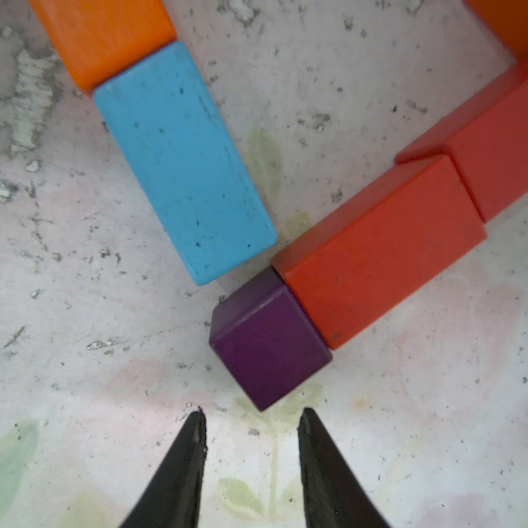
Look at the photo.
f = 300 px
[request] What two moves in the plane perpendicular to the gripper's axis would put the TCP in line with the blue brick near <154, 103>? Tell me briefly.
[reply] Go 0.026 m to the left and 0.087 m up.
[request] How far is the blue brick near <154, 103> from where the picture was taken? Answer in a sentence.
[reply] The estimated depth of the blue brick from the camera is 0.079 m.
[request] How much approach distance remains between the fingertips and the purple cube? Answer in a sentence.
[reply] Along where the gripper points, the separation between its tips and the purple cube is 0.009 m.
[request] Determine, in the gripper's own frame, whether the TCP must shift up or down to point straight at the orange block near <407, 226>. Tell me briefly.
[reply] Move up.
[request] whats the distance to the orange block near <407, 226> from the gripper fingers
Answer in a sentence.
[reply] The straight-line distance between the gripper tips and the orange block near <407, 226> is 0.077 m.
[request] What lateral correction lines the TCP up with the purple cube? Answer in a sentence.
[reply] The left-right offset of the purple cube with respect to the end effector is 0.007 m to the right.
